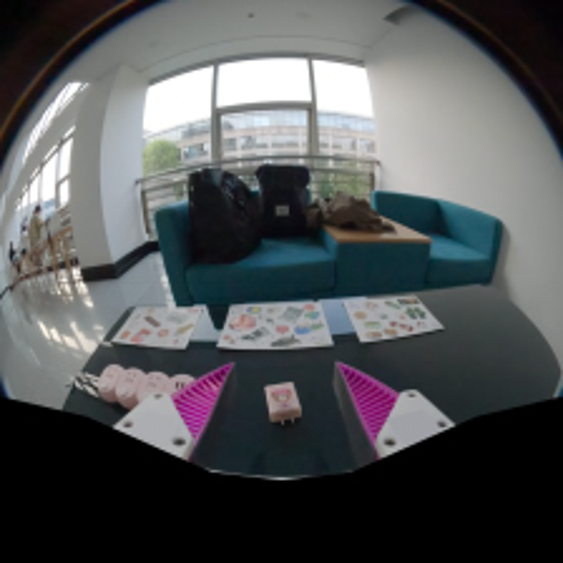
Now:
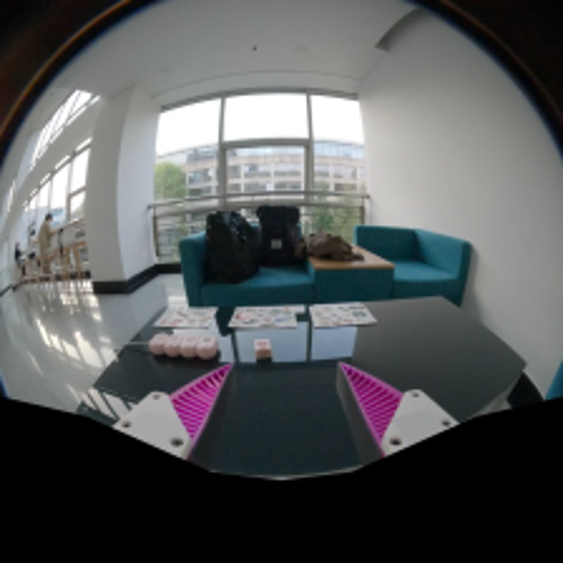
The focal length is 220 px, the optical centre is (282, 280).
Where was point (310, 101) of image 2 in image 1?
[312, 66]
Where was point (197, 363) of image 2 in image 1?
hidden
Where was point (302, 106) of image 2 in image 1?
[304, 70]
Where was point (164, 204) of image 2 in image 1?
[153, 177]
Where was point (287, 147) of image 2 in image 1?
[287, 112]
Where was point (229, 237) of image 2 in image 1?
[222, 202]
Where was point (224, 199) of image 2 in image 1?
[219, 166]
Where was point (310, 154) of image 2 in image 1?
[313, 119]
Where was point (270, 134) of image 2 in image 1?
[268, 98]
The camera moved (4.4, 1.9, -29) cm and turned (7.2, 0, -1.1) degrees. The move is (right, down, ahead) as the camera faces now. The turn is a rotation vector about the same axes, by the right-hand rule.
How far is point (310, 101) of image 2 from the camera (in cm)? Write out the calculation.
Same point in image 1: (312, 66)
Lens distortion: too large to triangulate
Depth ≈ 246.8 cm
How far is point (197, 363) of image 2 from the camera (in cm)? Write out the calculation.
Same point in image 1: hidden, so can't triangulate
Depth ≈ 48.5 cm
